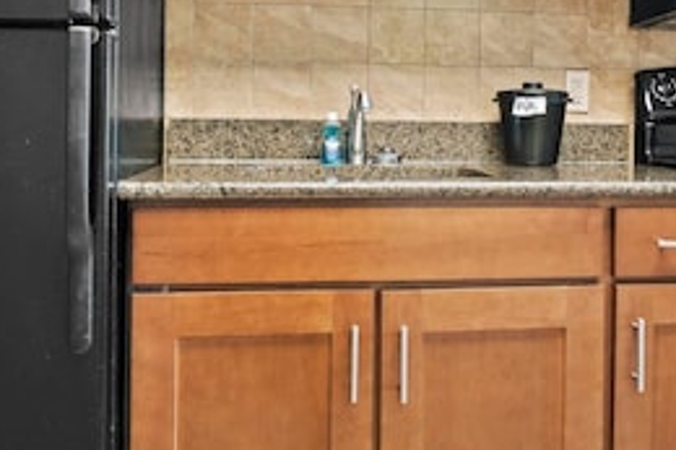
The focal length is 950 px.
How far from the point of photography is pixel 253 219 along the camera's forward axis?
5.43ft

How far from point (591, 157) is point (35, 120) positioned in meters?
1.39

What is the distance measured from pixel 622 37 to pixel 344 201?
1.05 metres

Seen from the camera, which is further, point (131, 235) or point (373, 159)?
point (373, 159)

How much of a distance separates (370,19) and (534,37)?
16.3 inches

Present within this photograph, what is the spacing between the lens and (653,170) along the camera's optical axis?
214cm

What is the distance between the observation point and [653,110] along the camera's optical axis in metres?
2.29

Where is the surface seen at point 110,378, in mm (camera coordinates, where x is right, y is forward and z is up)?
(-369, 1619, -246)

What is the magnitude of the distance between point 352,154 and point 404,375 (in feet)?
2.26

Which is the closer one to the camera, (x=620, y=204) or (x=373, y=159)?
(x=620, y=204)

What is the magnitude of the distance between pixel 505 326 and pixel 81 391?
72 cm

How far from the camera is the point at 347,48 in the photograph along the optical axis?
7.46ft

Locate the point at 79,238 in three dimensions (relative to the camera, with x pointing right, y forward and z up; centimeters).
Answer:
(-40, 150, -2)

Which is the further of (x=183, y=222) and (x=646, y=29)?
(x=646, y=29)

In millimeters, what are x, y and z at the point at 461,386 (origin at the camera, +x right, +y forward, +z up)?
(224, 1727, -284)

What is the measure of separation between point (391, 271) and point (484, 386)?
0.89 feet

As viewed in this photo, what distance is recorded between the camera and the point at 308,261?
1.67 meters

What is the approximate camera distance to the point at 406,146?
90.3 inches

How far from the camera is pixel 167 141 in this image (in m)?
2.25

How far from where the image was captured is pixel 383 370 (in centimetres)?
171

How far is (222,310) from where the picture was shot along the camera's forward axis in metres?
1.66
